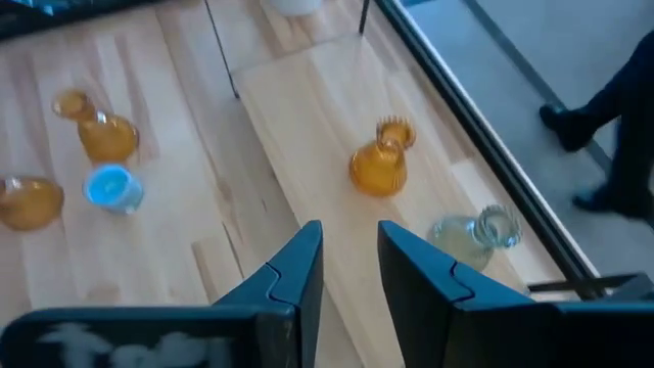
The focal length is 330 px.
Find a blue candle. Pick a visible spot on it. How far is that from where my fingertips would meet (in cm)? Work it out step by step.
Where the fingertips would meet: at (356, 239), depth ≈ 10.9 cm
Blue candle: at (112, 188), depth ≈ 39.2 cm
Forward = object depth − fingertip depth = 39.2 − 10.9 = 28.3 cm
Right of the fingertips ≈ -26.2 cm
Down from the fingertips ≈ -1.2 cm
Distance = √(forward² + right² + down²) = √(28.3² + (-26.2)² + (-1.2)²) = 38.6 cm
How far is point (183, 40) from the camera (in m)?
0.528
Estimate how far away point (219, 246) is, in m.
0.409
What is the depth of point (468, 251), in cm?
34.4
